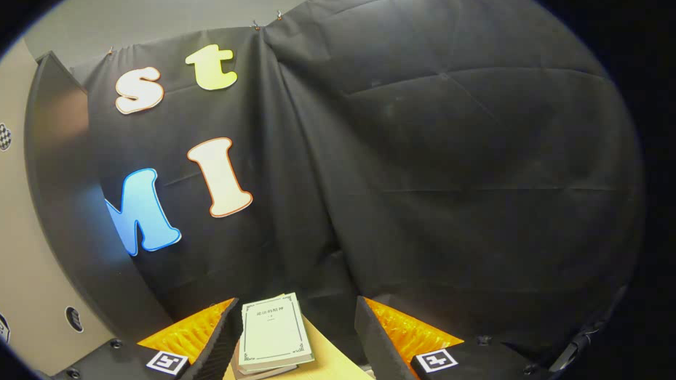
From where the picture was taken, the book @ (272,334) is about 43.6 cm away.
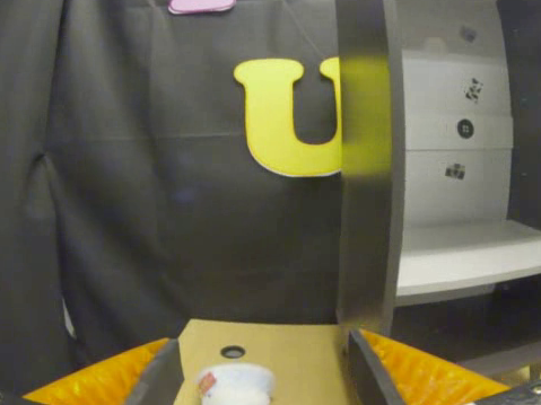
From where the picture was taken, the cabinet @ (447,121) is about 64.7 cm away.
